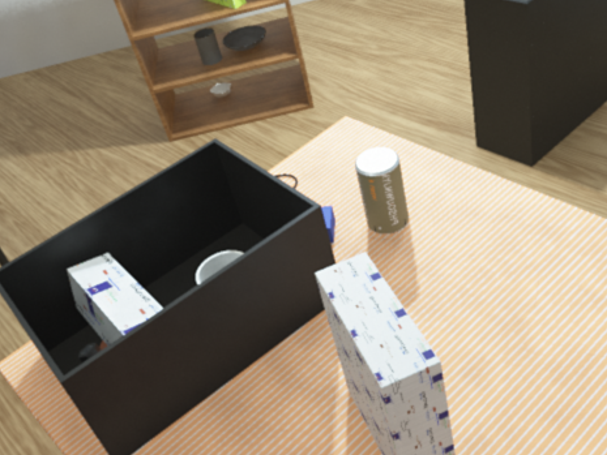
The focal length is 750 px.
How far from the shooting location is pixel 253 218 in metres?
1.191

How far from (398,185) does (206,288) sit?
13.77 inches

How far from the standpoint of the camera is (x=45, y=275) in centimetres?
106.1

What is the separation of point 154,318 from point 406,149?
1.993 feet

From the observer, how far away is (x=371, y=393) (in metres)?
0.765

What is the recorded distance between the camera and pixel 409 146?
1.316 m

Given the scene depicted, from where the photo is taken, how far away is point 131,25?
246.0 cm

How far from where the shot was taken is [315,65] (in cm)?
290.6

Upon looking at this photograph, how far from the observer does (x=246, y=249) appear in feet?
3.930

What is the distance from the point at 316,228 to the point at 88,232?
33.6 centimetres

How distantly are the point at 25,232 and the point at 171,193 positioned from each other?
5.000ft

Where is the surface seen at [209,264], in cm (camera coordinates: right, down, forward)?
(-13.4, 5.2, 107.4)

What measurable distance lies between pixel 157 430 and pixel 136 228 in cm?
30.9

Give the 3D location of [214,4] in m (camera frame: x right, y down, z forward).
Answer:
(-0.296, -0.747, 2.499)

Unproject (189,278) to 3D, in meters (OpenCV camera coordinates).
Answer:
(-0.177, 0.079, 1.175)

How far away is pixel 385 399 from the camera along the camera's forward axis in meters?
0.702

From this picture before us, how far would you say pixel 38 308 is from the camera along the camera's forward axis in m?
1.077
